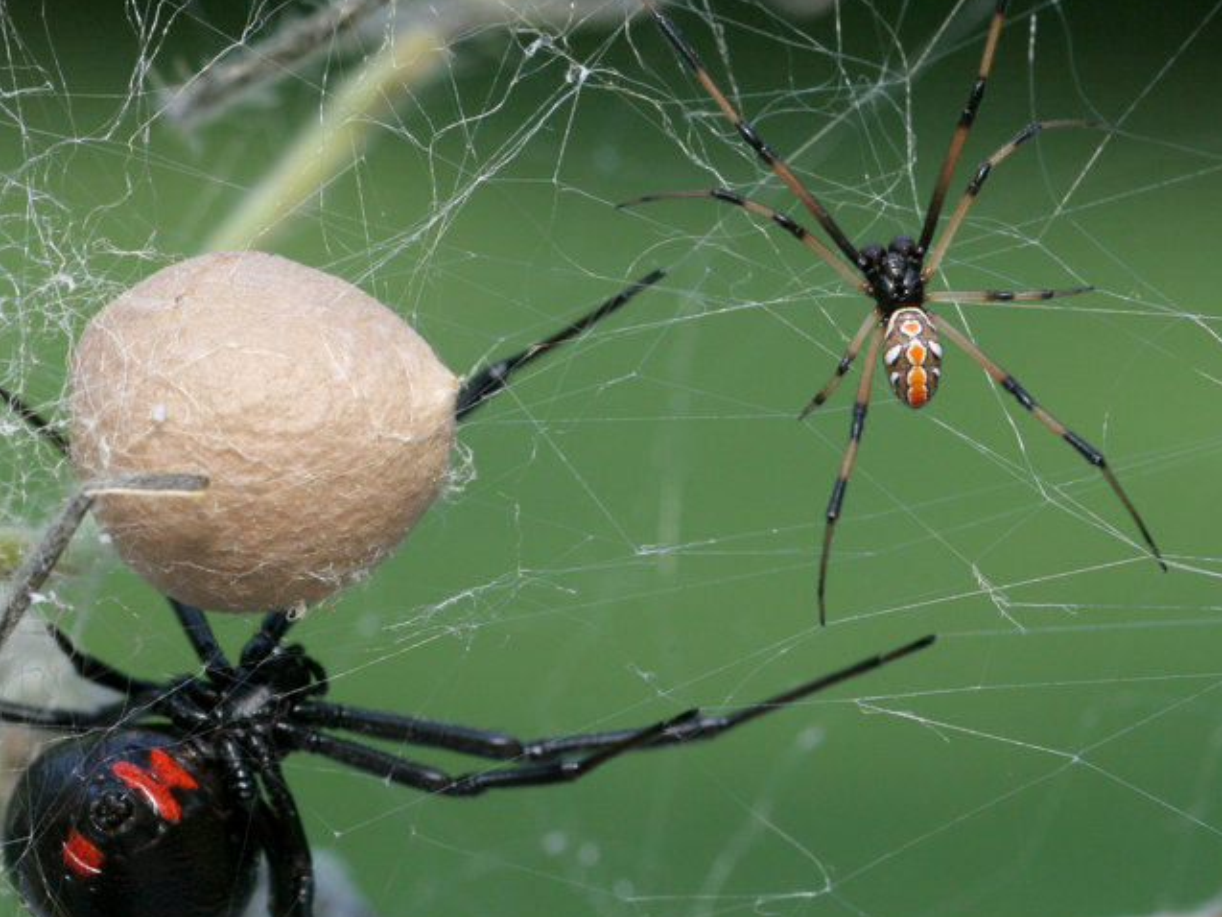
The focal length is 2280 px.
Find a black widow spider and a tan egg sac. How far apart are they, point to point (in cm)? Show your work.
Black widow spider: at (233, 808), depth ≈ 7.9 cm
Tan egg sac: at (259, 428), depth ≈ 6.2 cm
Difference across the image ≈ 1.3 cm
Depth difference = 7.9 - 6.2 = 1.7 cm
Distance = √(difference across the image² + depth difference²) = √(1.3² + 1.7²) = 2.1 cm
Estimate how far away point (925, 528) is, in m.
0.08
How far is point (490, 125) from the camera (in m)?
0.07
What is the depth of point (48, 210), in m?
0.07
